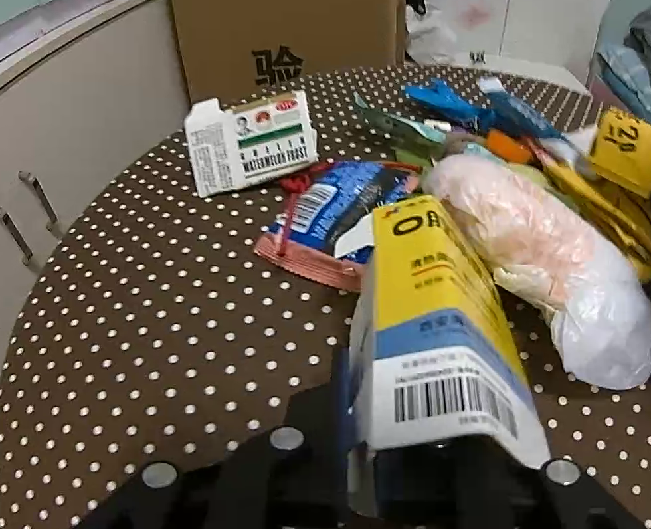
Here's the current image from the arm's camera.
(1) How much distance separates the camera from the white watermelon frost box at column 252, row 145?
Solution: 23.4 centimetres
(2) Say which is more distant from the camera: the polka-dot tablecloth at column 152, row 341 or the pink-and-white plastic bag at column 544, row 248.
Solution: the polka-dot tablecloth
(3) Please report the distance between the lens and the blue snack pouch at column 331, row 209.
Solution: 19.6 centimetres
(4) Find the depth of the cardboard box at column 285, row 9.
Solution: 66.9 centimetres
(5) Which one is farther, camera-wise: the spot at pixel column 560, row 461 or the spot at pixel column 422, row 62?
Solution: the spot at pixel column 422, row 62
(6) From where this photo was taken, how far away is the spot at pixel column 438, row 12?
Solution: 109.1 centimetres
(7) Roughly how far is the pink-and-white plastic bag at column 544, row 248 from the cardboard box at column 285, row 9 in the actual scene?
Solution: 73.1 centimetres
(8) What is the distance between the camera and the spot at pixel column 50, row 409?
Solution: 14.9 centimetres
